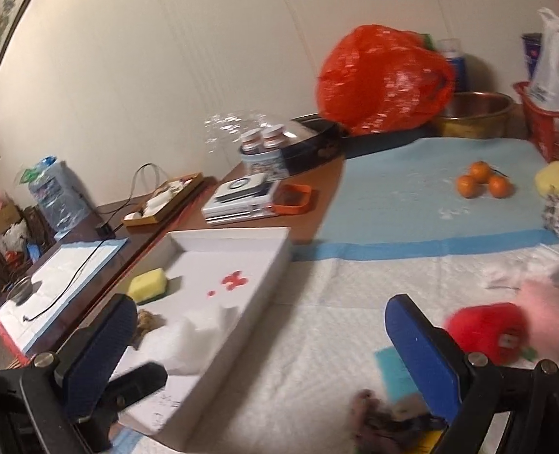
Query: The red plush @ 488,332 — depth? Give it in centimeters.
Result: About 15.5 centimeters from the camera.
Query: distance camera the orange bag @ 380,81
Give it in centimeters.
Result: The depth is 49.6 centimeters.
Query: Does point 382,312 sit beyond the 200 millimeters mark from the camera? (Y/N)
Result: Y.
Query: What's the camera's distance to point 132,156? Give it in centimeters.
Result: 117.5 centimeters or so.
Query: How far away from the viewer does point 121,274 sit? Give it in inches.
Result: Close to 27.6 inches.
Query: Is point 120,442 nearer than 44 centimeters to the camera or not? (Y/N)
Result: Y.
